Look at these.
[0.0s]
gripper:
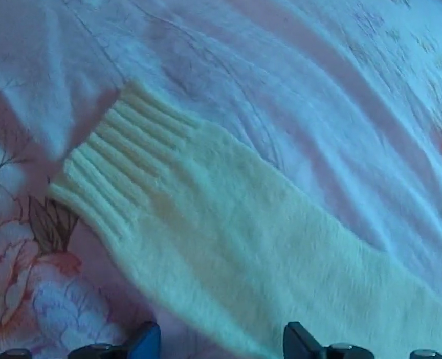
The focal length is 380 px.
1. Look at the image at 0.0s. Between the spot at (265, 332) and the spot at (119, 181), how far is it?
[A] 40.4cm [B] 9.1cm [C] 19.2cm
[B] 9.1cm
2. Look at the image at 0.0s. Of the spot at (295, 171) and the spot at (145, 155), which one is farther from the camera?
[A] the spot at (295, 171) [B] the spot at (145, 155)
[A] the spot at (295, 171)
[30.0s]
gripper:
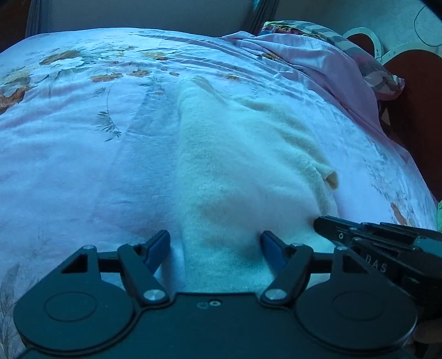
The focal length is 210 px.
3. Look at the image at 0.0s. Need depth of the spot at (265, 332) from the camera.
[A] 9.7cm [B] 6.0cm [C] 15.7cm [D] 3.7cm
[C] 15.7cm
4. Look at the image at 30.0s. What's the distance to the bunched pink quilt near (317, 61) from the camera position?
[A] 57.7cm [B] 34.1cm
[A] 57.7cm
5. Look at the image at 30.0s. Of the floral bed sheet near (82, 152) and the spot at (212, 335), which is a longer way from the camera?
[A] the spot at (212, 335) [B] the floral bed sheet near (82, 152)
[B] the floral bed sheet near (82, 152)
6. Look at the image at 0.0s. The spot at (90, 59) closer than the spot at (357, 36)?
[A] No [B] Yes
[B] Yes
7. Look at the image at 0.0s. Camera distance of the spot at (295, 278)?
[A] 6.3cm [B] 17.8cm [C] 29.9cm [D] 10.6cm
[B] 17.8cm
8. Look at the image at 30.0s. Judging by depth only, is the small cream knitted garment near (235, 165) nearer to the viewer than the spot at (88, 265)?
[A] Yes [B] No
[B] No
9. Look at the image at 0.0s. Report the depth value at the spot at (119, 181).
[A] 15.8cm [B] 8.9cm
[A] 15.8cm
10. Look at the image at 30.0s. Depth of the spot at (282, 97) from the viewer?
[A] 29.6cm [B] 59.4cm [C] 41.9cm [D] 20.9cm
[C] 41.9cm
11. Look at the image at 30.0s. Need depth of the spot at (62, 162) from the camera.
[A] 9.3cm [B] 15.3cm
[B] 15.3cm
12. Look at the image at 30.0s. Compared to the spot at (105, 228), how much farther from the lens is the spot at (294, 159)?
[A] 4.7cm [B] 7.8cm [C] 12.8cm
[B] 7.8cm
